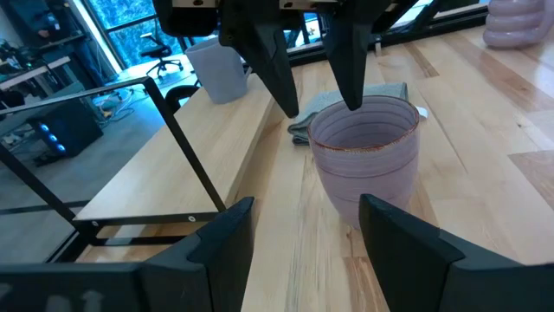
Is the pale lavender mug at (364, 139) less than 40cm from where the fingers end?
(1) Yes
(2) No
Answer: (1)
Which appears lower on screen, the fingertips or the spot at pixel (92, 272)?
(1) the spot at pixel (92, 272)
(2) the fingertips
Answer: (1)
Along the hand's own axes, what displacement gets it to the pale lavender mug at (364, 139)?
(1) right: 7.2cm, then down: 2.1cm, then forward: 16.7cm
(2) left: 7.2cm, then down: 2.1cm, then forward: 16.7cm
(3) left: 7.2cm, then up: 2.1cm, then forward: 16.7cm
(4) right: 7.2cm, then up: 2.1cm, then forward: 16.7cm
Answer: (1)
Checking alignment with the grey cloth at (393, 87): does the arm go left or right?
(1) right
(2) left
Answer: (1)
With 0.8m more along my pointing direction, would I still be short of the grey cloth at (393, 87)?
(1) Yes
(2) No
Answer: (2)
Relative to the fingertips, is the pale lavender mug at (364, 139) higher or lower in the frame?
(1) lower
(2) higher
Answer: (2)
